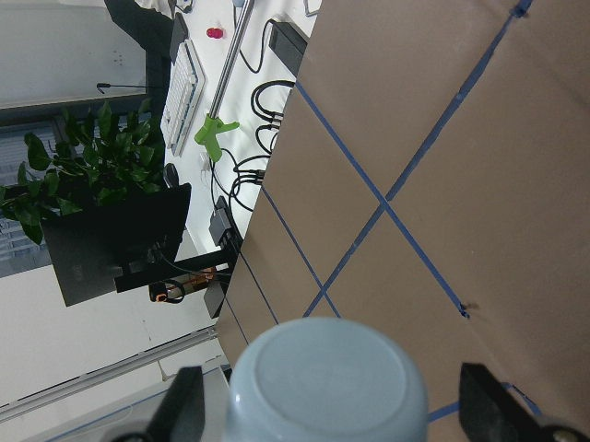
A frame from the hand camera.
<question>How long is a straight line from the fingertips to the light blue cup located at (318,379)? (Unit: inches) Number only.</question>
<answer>1.7</answer>
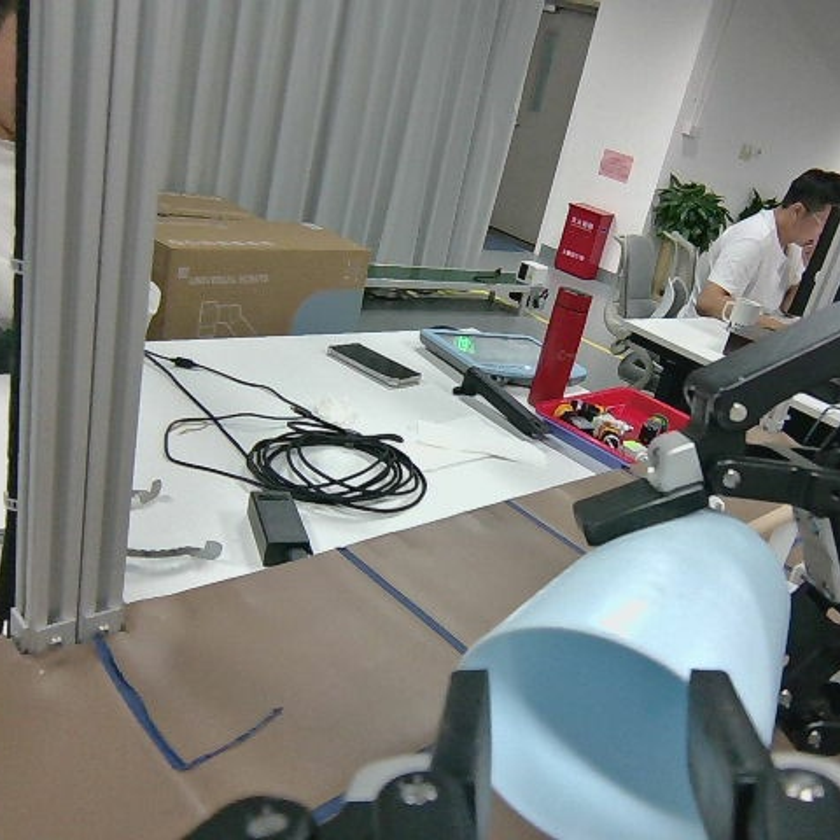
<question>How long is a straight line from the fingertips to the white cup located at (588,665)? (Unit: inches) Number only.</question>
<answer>1.4</answer>
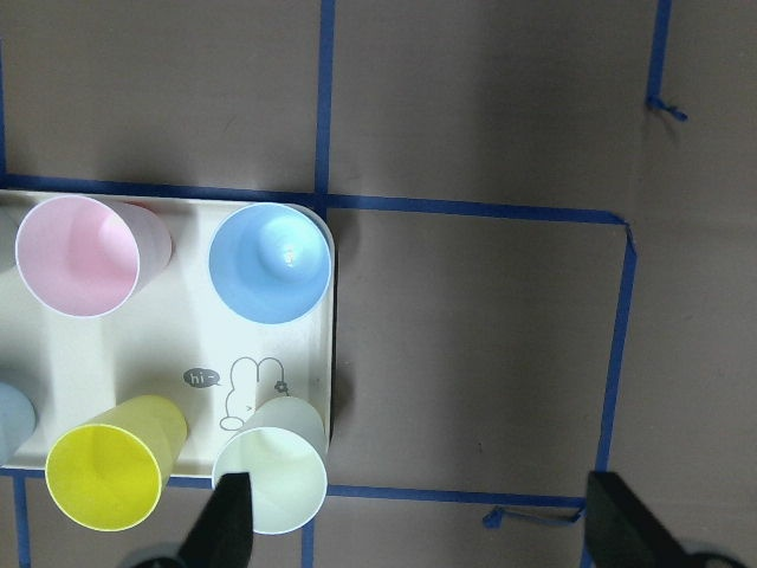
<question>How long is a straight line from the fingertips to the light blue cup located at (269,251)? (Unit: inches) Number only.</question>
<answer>11.3</answer>
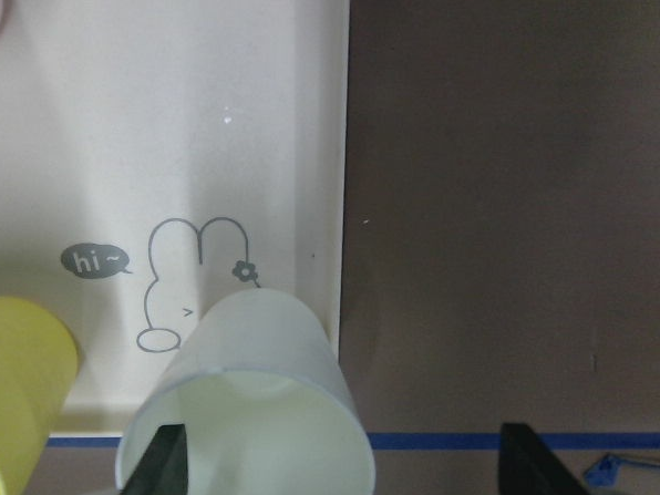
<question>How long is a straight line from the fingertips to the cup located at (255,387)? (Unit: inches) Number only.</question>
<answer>3.4</answer>
